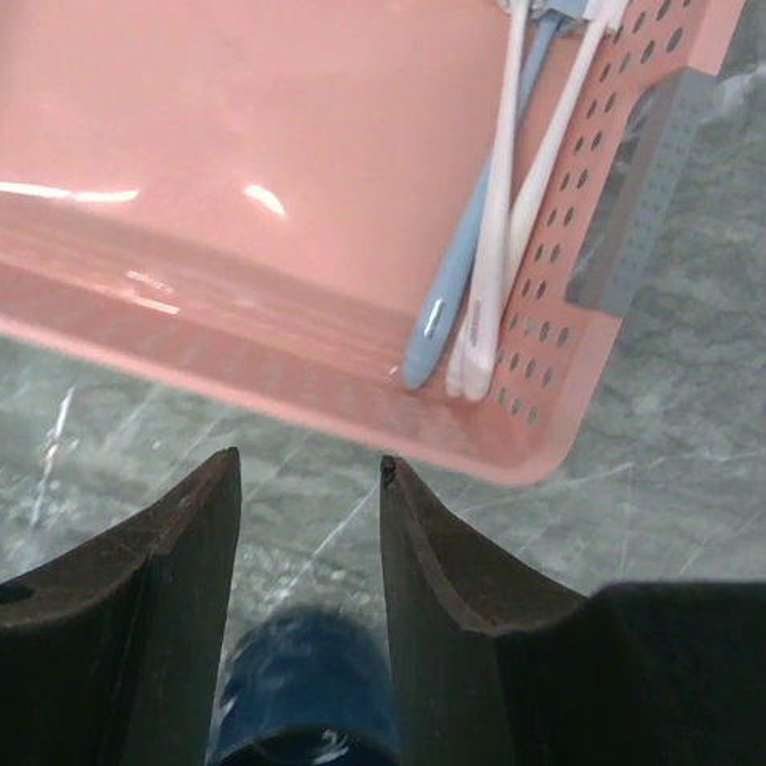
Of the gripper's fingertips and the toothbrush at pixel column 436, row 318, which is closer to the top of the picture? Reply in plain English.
The toothbrush at pixel column 436, row 318 is nearer the top of the picture than the gripper's fingertips.
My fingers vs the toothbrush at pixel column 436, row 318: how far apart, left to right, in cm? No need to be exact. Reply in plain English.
The lateral offset of the toothbrush at pixel column 436, row 318 from the gripper fingertips is 5 cm to the right.
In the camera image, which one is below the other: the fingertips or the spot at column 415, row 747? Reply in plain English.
In the camera image, the spot at column 415, row 747 is below the fingertips.
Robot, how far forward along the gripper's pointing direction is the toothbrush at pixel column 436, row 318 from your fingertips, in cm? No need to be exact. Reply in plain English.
Moving straight along its axis, the tool tip reaches the level of the toothbrush at pixel column 436, row 318 after 13 cm.
